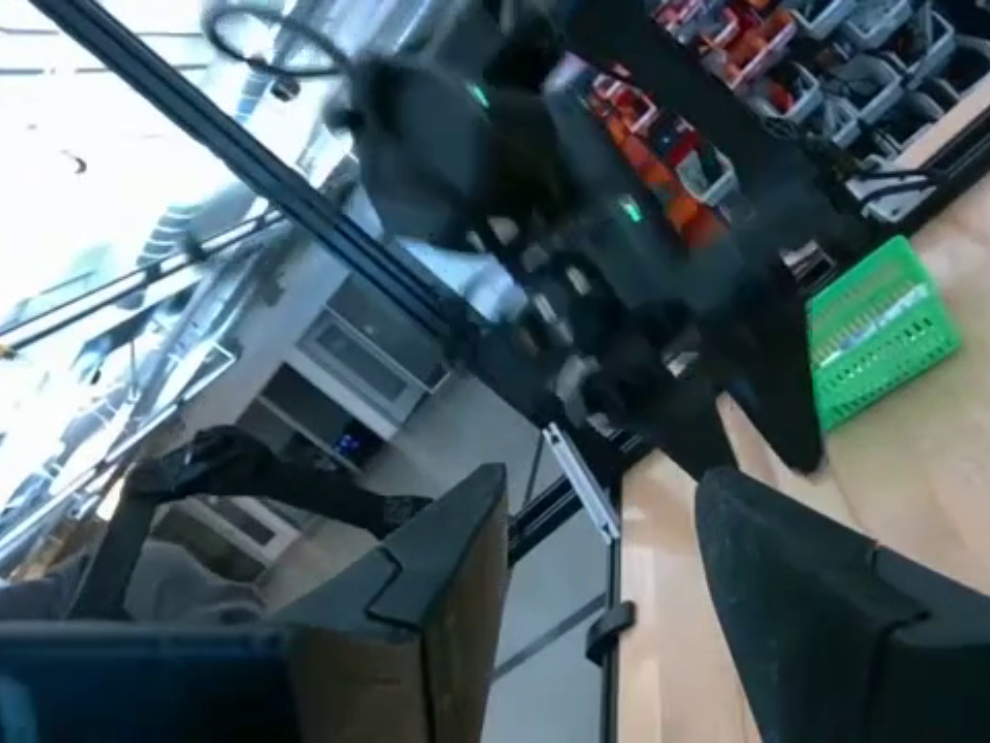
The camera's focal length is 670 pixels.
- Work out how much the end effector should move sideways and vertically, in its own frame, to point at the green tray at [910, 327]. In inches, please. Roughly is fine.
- 10 in to the right, 3 in down
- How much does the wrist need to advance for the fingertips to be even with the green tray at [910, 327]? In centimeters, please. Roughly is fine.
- 36 cm
